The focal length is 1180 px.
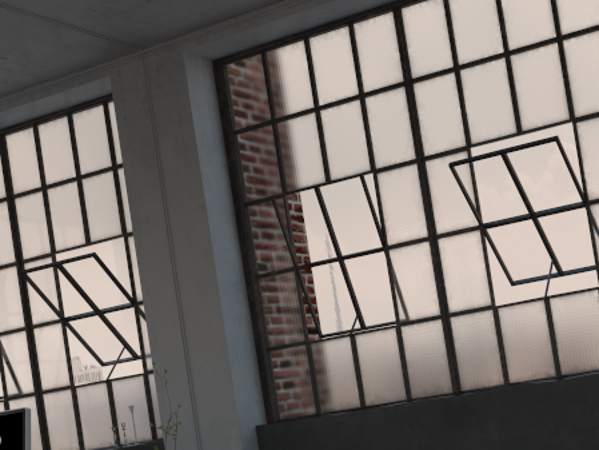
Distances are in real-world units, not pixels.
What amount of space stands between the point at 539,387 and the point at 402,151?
1.60m

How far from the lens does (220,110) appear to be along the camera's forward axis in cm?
748

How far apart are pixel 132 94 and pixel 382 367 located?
2.28 meters

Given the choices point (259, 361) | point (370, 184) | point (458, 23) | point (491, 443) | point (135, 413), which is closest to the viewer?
point (491, 443)

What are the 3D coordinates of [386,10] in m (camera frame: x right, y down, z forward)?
(0.50, -1.22, 6.93)

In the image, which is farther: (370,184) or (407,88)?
(370,184)

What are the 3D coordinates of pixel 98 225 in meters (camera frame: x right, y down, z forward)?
(-1.31, 0.01, 7.98)

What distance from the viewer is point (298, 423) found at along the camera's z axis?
272 inches

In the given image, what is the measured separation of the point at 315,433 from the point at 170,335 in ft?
3.58

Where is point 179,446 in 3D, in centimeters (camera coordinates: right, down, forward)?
(-73, 134, 714)

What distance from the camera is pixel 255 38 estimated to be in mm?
7218

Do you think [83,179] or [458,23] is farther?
[83,179]

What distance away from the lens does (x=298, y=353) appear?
7126mm

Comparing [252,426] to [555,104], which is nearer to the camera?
[555,104]

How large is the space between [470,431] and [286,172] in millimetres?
1970

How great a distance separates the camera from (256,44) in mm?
7344

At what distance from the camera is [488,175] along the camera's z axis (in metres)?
6.31

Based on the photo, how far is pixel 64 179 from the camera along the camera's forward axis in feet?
26.7

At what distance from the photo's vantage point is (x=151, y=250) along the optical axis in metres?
7.33

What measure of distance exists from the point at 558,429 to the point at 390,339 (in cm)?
118

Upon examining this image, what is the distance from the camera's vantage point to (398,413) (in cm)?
657

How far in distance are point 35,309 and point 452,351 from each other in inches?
123

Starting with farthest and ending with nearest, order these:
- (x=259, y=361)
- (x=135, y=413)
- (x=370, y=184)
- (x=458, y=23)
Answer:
(x=370, y=184) > (x=135, y=413) > (x=259, y=361) > (x=458, y=23)
